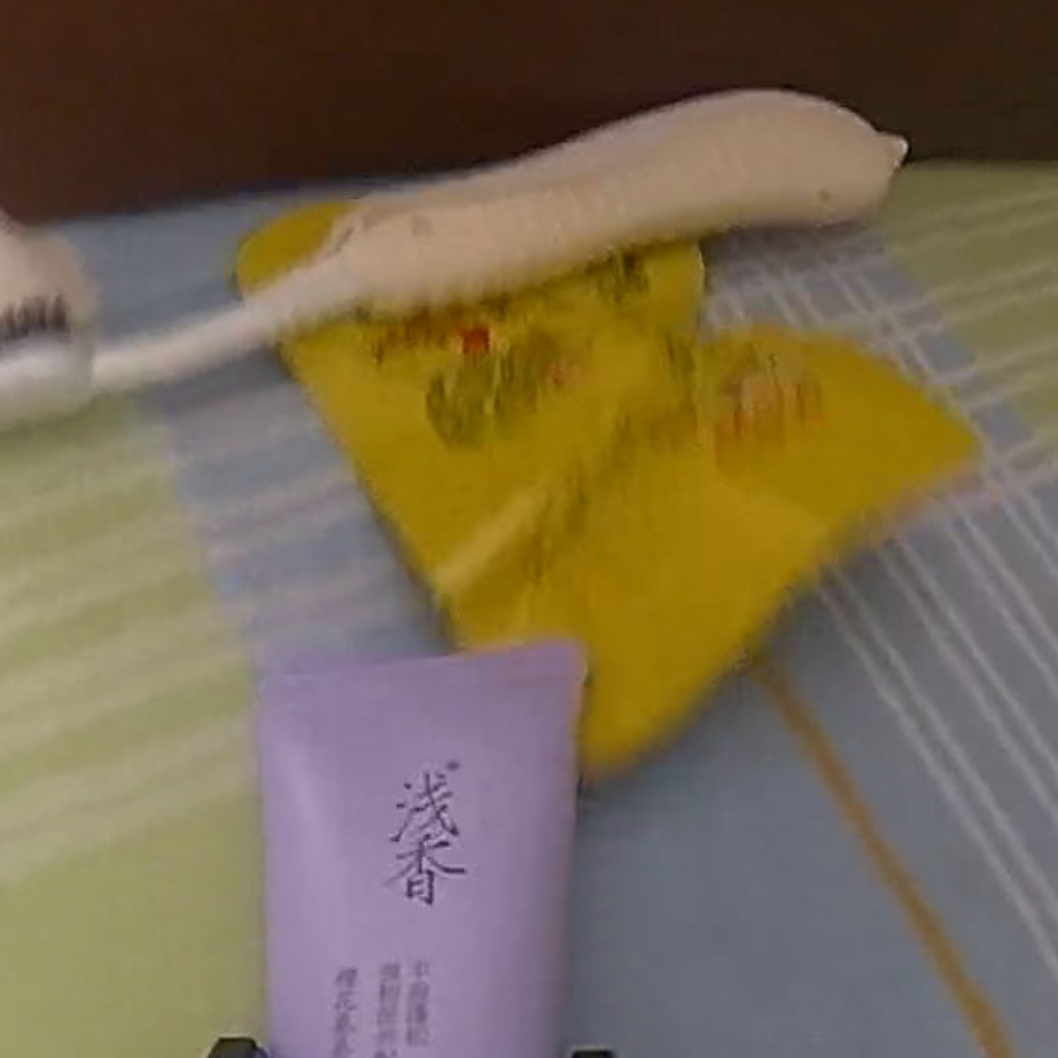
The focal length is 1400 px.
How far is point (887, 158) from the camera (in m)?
0.226
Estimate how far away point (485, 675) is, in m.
0.160
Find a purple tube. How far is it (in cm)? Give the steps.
Pixel: (412, 784)
Edge pixels: (271, 1052), (560, 1052)
Size in the image = 560 - 271 = 289 px
Physical size ≈ 3.0 cm
Distance = focal length · physical size / size in the image = 1400 · 3.0 / 289 = 14.5 cm
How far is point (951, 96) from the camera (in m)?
0.238
